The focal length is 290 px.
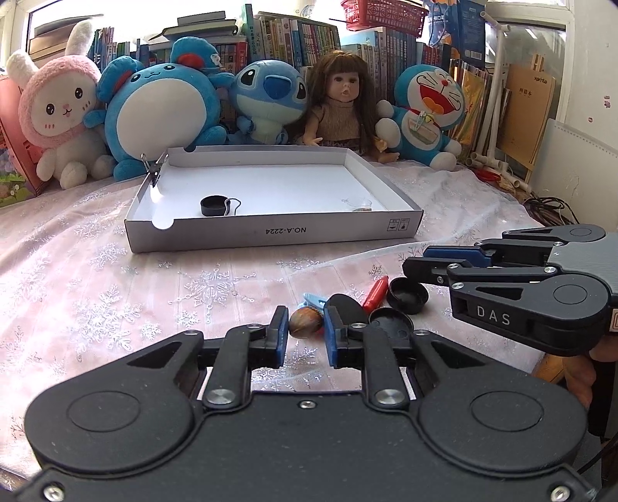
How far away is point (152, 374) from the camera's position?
0.205 feet

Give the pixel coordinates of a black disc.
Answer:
(346,309)

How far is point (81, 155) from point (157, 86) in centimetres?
18.0

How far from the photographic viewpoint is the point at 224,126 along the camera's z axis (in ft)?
1.573

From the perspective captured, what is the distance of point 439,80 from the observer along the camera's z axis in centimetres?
50.3

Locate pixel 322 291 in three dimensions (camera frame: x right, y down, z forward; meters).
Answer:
(0.012, 0.038, 0.223)

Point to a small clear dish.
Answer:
[359, 204]

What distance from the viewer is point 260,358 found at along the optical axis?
0.097m

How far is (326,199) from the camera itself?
0.359 metres

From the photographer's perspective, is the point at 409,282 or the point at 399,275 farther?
the point at 399,275

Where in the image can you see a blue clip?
(314, 299)

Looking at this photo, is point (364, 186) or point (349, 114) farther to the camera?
point (349, 114)

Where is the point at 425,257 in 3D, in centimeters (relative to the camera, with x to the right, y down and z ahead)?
(8.2, 1.0, 18.9)

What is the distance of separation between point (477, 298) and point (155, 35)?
25.39 inches

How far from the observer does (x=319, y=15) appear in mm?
575

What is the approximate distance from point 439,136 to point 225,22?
51.0cm

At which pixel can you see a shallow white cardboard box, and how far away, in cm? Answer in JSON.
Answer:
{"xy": [270, 232], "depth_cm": 25.6}

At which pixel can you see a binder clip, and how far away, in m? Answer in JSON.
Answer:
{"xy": [154, 170], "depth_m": 0.309}

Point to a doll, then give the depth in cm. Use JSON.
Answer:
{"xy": [344, 112], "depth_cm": 51.0}

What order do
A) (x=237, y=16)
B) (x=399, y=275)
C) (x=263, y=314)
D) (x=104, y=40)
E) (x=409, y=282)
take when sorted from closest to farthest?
(x=263, y=314) → (x=409, y=282) → (x=399, y=275) → (x=104, y=40) → (x=237, y=16)

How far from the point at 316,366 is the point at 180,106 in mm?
403

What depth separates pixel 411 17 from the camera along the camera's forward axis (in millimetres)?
528

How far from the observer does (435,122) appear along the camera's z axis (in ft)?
1.775
